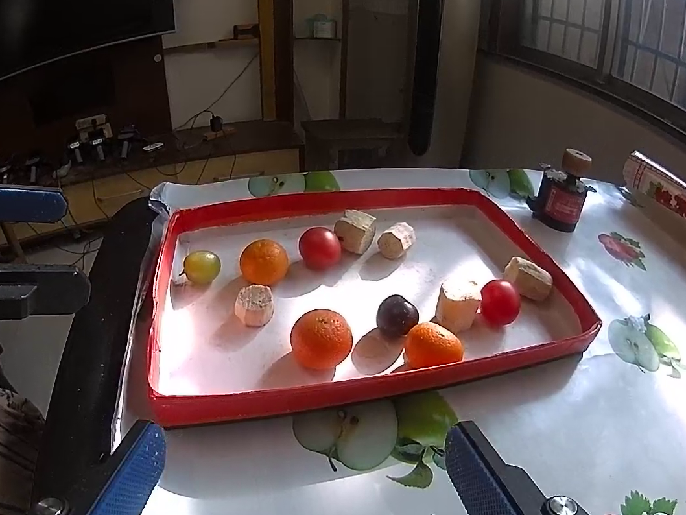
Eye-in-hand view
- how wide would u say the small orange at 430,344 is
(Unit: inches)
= 1.3
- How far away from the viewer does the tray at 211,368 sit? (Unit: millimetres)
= 239
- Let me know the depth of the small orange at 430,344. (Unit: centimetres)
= 21.7
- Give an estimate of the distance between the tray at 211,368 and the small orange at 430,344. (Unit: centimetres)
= 13.1
